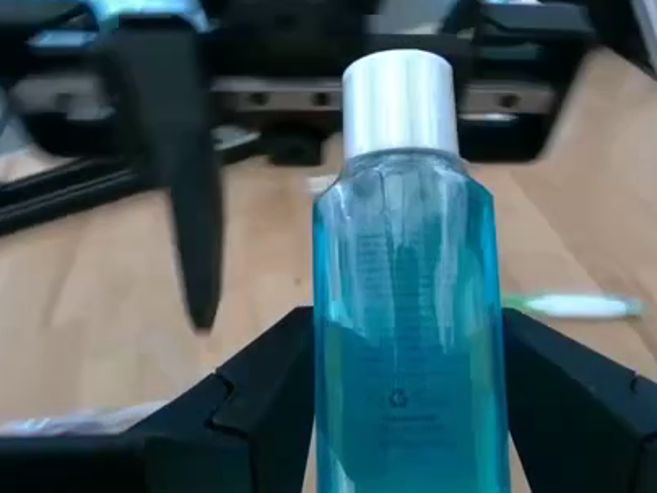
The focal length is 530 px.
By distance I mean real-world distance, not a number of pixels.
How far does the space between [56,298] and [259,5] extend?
40.5 cm

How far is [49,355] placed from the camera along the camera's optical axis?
1.408 feet

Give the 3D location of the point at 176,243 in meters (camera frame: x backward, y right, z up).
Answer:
(-0.129, -0.037, 0.001)

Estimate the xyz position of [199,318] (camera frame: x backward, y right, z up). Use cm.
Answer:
(-12.3, -3.0, -1.6)

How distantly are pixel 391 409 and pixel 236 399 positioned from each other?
0.106 ft

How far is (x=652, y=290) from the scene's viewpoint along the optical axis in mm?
337

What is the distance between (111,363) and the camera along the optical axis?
40.8 cm

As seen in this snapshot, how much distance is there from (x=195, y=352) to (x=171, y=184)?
28.2cm

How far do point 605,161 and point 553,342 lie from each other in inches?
16.04

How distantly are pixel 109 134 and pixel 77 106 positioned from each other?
0.057 feet

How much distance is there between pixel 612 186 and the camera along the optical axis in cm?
41.0

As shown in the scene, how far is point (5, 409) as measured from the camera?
40.1 cm

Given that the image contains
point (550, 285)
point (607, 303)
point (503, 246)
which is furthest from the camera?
point (503, 246)

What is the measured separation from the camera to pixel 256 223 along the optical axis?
1.583ft

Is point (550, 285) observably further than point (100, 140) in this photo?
Yes

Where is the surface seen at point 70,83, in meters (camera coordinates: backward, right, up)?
(-0.164, -0.079, 0.050)

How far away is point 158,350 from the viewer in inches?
15.97

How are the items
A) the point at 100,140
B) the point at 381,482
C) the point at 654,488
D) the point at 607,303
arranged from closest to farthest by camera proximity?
the point at 654,488 < the point at 381,482 < the point at 100,140 < the point at 607,303

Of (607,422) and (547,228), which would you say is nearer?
(607,422)

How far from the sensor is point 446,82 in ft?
0.344

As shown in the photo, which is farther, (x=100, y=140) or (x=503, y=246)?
(x=503, y=246)

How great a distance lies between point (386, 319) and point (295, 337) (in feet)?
0.053

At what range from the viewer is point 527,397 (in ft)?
0.281
